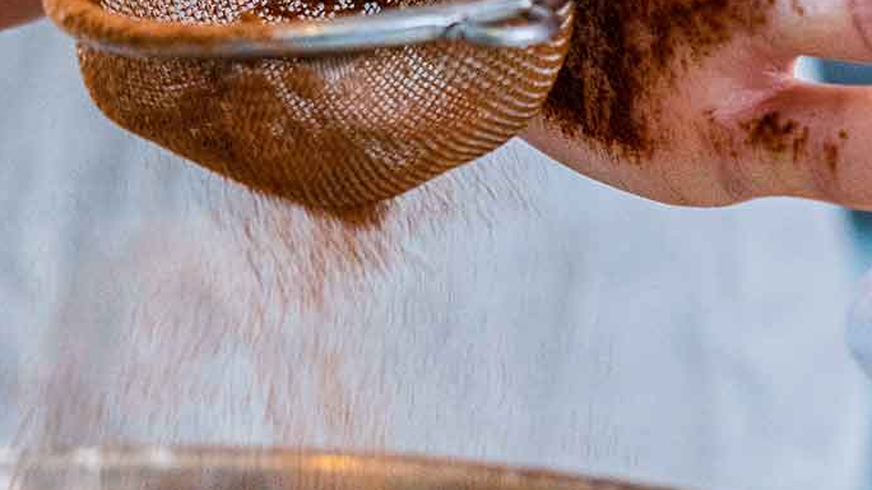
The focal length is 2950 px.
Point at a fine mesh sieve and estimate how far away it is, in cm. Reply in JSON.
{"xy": [321, 37], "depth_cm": 37.1}
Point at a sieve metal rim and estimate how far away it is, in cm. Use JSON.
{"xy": [348, 29], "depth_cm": 37.0}
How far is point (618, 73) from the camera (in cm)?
41.5
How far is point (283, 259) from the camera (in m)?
0.431
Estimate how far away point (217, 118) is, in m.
0.400
